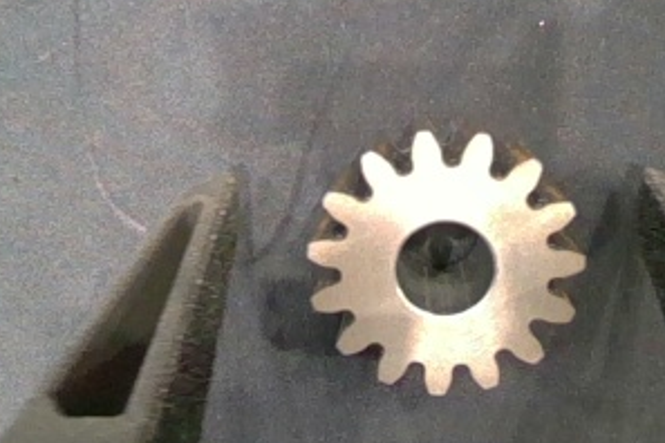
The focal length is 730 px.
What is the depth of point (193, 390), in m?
0.091
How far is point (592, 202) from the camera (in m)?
0.133
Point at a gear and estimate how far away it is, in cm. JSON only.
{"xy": [446, 260], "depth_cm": 12.4}
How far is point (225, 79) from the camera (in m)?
0.131
